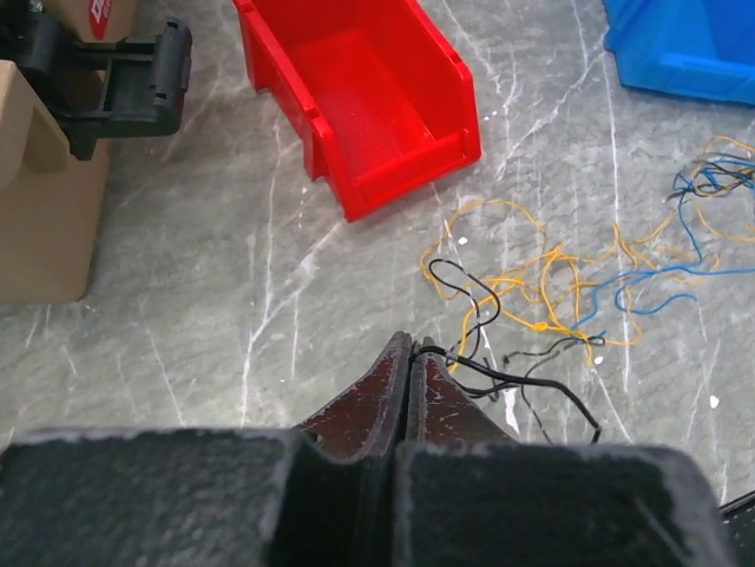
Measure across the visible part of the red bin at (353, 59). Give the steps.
True size ~ 12.8 cm
Edge pixels: (286, 114), (442, 37)
Apparent size = sqrt((442 - 286)**2 + (114 - 37)**2) = 174 px
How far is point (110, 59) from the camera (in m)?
0.24
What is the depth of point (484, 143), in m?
0.44
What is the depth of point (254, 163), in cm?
38.5
